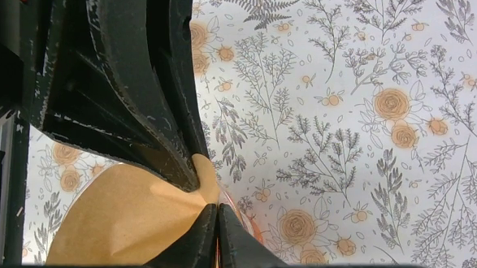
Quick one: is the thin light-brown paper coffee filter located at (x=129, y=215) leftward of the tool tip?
Yes
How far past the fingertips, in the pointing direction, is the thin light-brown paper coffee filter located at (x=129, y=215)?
About 0.013 meters
